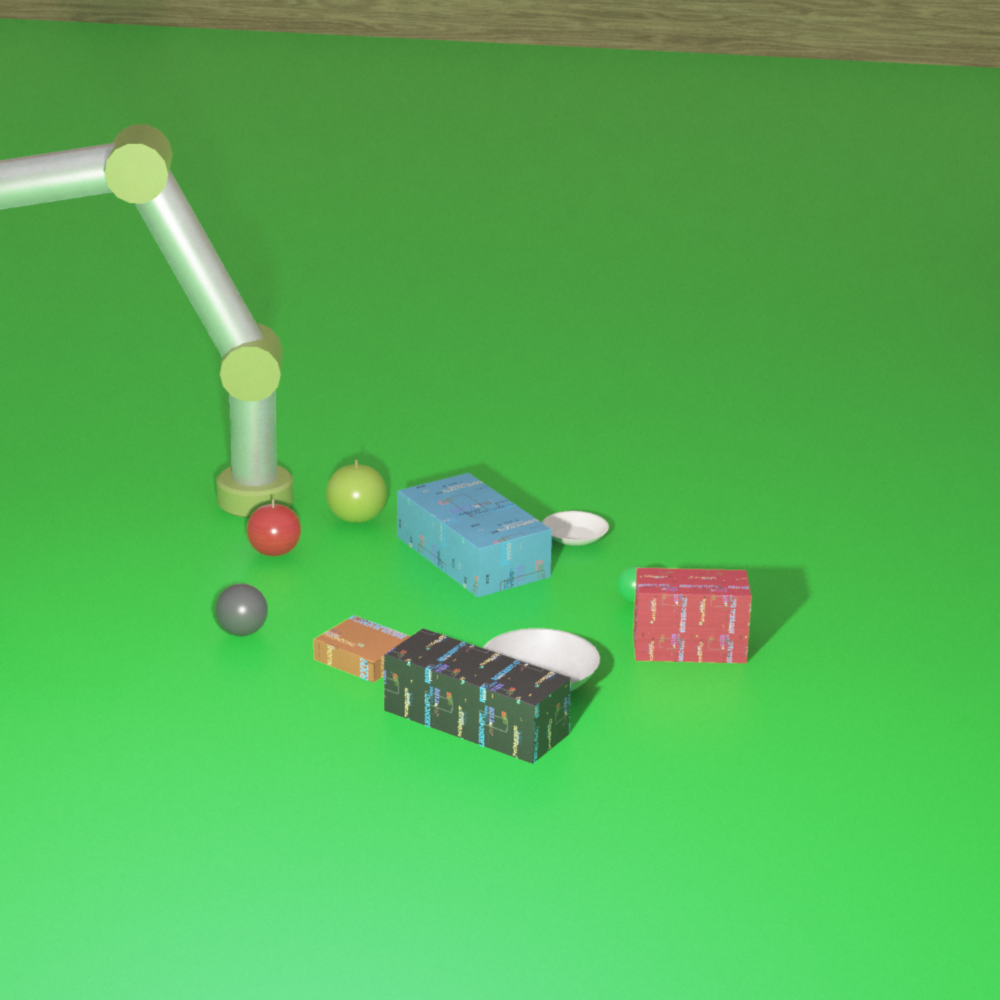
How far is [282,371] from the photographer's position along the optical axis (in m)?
3.21

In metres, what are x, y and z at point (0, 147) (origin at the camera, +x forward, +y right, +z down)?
(4.107, -0.872, -0.615)

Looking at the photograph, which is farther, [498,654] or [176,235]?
[176,235]

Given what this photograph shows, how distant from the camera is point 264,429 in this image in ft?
9.07

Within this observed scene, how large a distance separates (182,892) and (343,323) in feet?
4.63

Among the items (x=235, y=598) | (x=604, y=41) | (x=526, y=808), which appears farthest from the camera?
(x=604, y=41)

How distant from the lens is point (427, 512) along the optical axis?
2677 mm

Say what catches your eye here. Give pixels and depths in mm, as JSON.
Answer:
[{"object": "box", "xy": [474, 534], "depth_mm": 2626}]

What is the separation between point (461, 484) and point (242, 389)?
0.28 metres

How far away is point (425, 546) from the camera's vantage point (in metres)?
2.70

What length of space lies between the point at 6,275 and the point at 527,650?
1.39 m

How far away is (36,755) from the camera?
230.4 cm

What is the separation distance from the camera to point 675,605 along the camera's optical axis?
8.099 feet

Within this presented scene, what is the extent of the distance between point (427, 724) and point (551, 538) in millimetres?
360

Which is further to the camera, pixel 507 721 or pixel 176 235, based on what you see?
pixel 176 235

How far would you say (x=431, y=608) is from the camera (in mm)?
2596

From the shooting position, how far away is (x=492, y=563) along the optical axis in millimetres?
2614

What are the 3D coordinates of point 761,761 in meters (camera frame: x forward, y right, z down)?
(2.321, 0.258, 0.258)
